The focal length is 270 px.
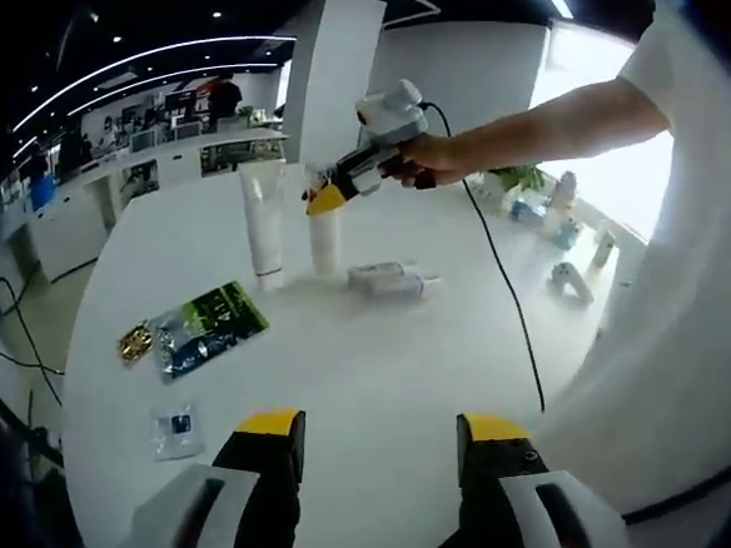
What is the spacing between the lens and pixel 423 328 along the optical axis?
35.0cm

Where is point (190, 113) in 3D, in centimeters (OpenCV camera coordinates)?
(-279.5, -258.2, 292.0)

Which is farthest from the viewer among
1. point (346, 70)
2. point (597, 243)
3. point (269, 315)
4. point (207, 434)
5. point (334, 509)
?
point (346, 70)

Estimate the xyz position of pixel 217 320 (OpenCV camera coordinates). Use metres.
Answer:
(-0.199, 0.059, 0.310)

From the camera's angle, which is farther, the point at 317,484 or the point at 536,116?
the point at 536,116

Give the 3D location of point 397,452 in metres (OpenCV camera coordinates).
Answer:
(0.028, 0.168, 0.208)

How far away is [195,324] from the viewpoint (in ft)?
0.975

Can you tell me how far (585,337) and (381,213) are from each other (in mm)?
554

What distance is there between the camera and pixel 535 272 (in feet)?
1.774

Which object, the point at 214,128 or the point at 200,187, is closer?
the point at 200,187

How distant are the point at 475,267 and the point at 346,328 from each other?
1.034 ft

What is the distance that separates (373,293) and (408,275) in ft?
0.207

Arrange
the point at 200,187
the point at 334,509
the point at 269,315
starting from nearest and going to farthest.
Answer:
the point at 334,509
the point at 269,315
the point at 200,187

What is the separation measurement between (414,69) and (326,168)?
324.3 centimetres

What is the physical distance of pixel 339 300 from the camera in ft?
1.232

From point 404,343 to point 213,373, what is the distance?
238 millimetres

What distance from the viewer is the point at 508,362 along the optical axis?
1.022 feet

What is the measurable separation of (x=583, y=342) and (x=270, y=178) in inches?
22.66

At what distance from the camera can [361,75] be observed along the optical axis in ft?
7.503

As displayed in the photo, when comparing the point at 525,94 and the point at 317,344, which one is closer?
the point at 317,344

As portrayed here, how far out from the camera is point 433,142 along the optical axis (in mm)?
291

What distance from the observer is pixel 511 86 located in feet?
5.722

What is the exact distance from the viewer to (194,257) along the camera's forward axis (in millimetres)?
423
